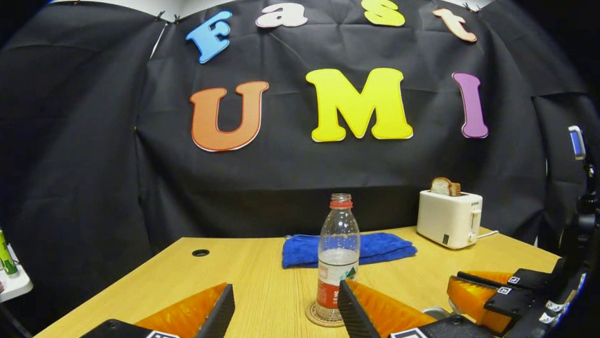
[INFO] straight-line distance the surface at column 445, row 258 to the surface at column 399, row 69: 72 cm
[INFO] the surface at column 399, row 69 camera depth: 69 cm
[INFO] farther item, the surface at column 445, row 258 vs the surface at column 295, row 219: The surface at column 295, row 219
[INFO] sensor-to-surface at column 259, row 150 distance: 71 cm
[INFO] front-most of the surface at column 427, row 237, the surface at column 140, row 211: The surface at column 427, row 237
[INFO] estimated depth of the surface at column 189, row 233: 73 cm
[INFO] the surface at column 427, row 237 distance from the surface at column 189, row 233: 84 cm
